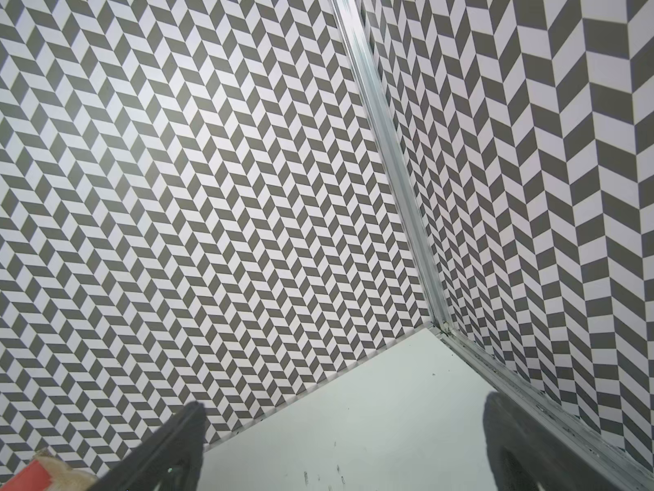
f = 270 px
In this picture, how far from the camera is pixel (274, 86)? approximately 46.5 centimeters
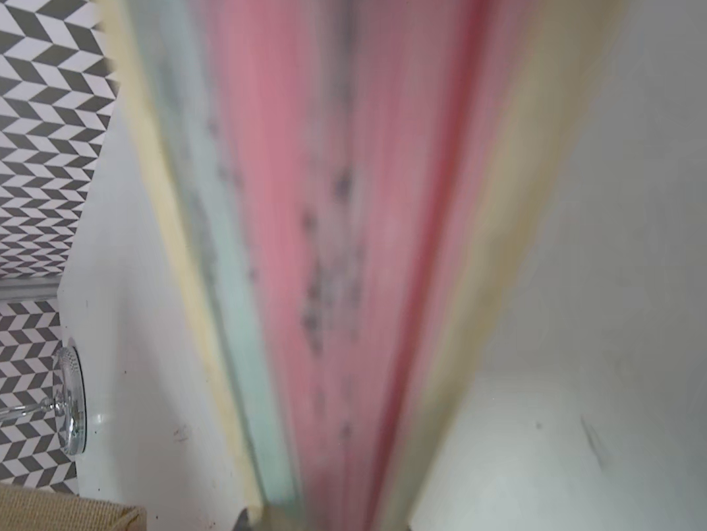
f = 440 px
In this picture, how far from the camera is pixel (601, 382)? approximately 11.2 centimeters
